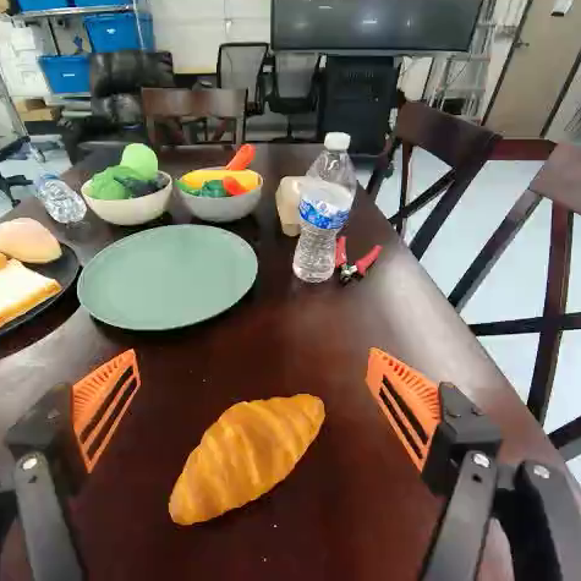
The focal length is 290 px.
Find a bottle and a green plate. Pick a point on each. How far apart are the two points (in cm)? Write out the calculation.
Bottle: at (65, 207), depth: about 53.2 cm
Green plate: at (163, 278), depth: about 42.3 cm
Offset in the image plane: about 25.5 cm
Depth offset = 53.2 - 42.3 = 10.9 cm
Straight-line distance = sqrt(offset in the image plane^2 + depth offset^2) = sqrt(25.5^2 + 10.9^2) = 27.7 cm
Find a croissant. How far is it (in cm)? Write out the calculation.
Location: (250, 449)
Opposite edges: (176, 522), (305, 394)
Span in pixels = sqrt((305 - 176)^2 + (522 - 394)^2) = 182 px
Physical span: about 13.4 cm
Depth = focal length * physical span / span in pixels = 290 * 13.4 / 182 = 21.4 cm
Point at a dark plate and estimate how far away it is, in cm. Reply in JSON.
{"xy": [62, 269], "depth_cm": 43.9}
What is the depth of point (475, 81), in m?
3.241
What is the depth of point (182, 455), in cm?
24.6
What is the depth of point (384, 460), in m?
0.243
